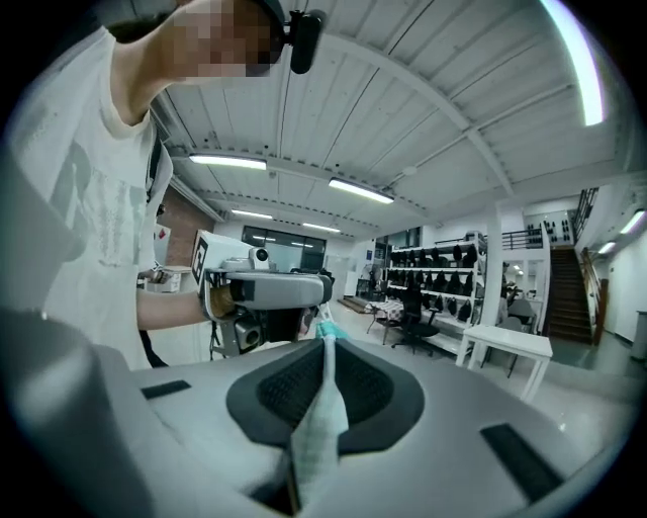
Camera-wise, the spot at (442,357) or the spot at (427,316), which is closer?
1. the spot at (427,316)
2. the spot at (442,357)
2
Which is the far one, the spot at (238,202) or the spot at (269,234)?
1. the spot at (238,202)
2. the spot at (269,234)
2
Does the spot at (297,190) lie farther from the camera than the spot at (381,177)?
1. Yes
2. No
1
what is distance of the spot at (412,290) to the camera
1. 2.5 metres
2. 4.1 metres
1
